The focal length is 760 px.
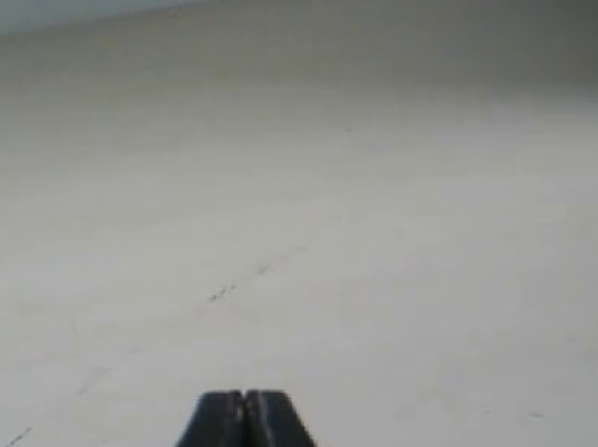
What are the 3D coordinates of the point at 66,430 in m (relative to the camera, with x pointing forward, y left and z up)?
(0.312, 0.097, -0.087)

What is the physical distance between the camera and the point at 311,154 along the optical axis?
0.468 m

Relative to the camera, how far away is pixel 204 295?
1.224ft

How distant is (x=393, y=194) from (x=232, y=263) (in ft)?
0.331

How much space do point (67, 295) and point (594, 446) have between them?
246 mm

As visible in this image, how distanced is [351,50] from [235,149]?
5.91 inches

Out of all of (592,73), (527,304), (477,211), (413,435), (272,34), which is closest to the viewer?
(413,435)

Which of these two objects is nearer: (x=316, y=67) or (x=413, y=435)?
(x=413, y=435)

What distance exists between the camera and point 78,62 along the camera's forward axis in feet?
1.967

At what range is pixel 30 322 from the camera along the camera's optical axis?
1.200 feet

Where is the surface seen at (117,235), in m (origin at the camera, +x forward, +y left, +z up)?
(0.417, 0.101, -0.006)

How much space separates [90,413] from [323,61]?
1.104 ft

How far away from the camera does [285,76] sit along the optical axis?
55.2 centimetres

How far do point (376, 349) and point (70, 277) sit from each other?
0.538 ft

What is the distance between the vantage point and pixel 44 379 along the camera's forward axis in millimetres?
335

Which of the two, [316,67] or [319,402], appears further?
[316,67]

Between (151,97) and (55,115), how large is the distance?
0.227ft

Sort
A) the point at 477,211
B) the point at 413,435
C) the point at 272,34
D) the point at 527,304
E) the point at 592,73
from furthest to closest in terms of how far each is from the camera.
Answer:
1. the point at 272,34
2. the point at 592,73
3. the point at 477,211
4. the point at 527,304
5. the point at 413,435

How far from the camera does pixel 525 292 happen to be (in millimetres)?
360

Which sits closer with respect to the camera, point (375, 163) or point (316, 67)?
point (375, 163)

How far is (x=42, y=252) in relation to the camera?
1.345ft

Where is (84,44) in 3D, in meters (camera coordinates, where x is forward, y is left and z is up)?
(0.625, 0.177, 0.148)

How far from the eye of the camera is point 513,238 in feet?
1.284
